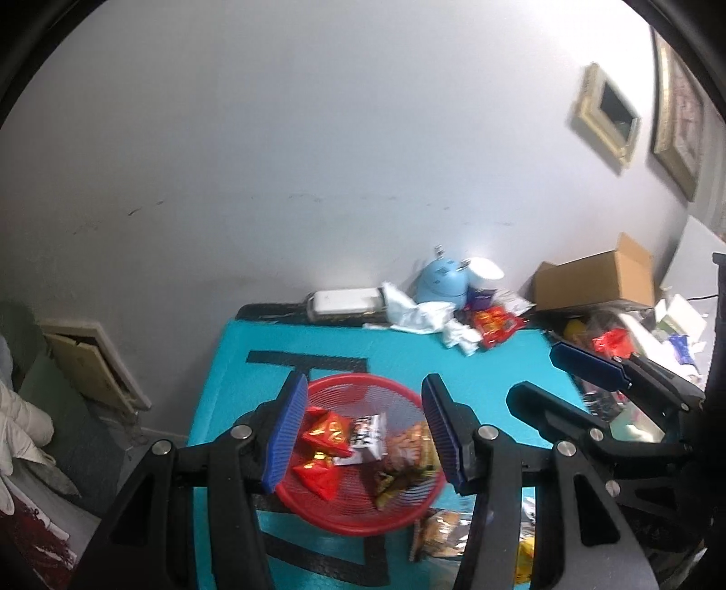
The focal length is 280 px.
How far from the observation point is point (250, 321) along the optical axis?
0.45 metres

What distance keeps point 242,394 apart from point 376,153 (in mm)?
388

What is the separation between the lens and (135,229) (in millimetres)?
371

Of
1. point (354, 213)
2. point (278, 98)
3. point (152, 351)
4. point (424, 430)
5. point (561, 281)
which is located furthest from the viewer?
point (152, 351)

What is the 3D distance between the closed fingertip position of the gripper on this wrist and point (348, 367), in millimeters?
262

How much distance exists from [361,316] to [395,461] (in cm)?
27.5

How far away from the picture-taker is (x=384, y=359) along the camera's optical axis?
40.6 centimetres

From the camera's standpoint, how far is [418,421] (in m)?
0.29

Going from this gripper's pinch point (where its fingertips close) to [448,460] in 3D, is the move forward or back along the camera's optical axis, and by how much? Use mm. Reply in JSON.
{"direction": "back", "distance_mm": 54}

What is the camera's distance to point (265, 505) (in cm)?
22.2

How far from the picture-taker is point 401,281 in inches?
20.39

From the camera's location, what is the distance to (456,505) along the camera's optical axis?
0.24 metres

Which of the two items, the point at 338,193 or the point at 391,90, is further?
the point at 338,193

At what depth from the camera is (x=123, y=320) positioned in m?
0.48

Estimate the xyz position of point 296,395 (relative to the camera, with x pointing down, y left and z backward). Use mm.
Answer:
(35, 25, -104)

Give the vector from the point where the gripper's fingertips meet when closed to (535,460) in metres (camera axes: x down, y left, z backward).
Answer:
(0.013, -0.054, 0.067)

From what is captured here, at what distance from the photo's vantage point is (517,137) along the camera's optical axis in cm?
36.0

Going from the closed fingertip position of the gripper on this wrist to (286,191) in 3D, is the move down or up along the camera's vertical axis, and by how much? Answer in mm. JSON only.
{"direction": "up", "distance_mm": 211}

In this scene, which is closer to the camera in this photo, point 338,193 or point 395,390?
point 395,390

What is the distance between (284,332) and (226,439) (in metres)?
0.36

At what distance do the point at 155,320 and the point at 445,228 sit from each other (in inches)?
24.79

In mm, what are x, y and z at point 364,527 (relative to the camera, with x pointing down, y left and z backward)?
(182, -3, -177)

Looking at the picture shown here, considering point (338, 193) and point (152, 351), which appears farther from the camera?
point (152, 351)

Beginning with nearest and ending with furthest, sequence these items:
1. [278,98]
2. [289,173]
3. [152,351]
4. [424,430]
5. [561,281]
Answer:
1. [424,430]
2. [278,98]
3. [289,173]
4. [561,281]
5. [152,351]

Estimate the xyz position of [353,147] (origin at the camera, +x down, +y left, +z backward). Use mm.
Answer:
(-234, 11, -362)

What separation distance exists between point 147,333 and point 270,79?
0.59 meters

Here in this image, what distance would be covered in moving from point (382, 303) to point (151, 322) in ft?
1.69
